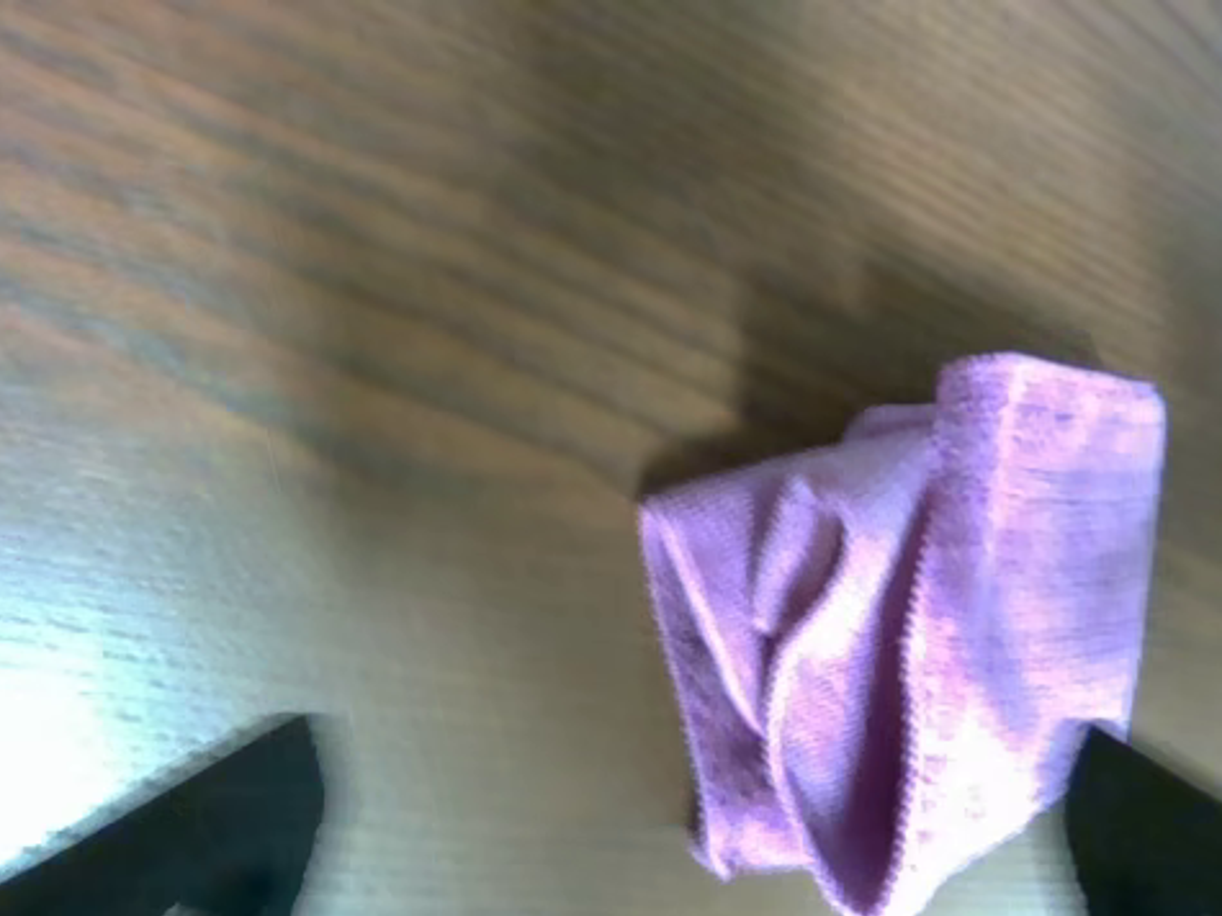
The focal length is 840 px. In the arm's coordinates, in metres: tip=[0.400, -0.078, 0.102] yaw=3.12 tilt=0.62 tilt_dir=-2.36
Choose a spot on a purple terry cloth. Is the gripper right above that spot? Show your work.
Purple terry cloth: pixel (899, 575)
Spot straight below the gripper: (466, 594)
Offset right in the picture ≈ 0.080 m
Offset up in the picture ≈ 0.009 m
Picture right, in the arm's axes = (cos(yaw), sin(yaw)) = (cos(3.12), sin(3.12)) = (-1.000, 0.022)
Picture up, in the arm's axes = (-sin(yaw), cos(yaw)) = (-0.022, -1.000)
Move = offset right × picture right + offset up × picture up = 0.080 × (-1.000, 0.022) + 0.009 × (-0.022, -1.000) = (-0.080, -0.007) m
New position = tip + move = (0.400, -0.078) + (-0.080, -0.007) = (0.320, -0.085) m
Distance to move = √((-0.080)² + (-0.007)²) = 0.080 m
Lined up (within 0.02 m)? 0.080 ≥ 0.02, so no
